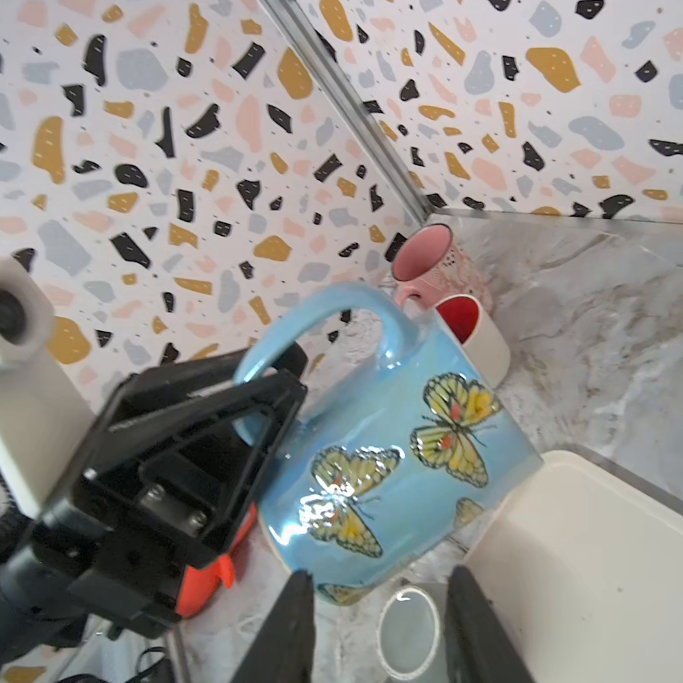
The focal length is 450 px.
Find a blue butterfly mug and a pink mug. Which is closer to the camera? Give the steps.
Blue butterfly mug: at (404, 454), depth ≈ 17.2 cm
Pink mug: at (436, 270), depth ≈ 50.7 cm
Compare the depths: 17.2 < 50.7
Closer to the camera: blue butterfly mug
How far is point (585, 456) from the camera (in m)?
0.406
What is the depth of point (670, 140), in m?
0.444
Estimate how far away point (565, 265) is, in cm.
55.0
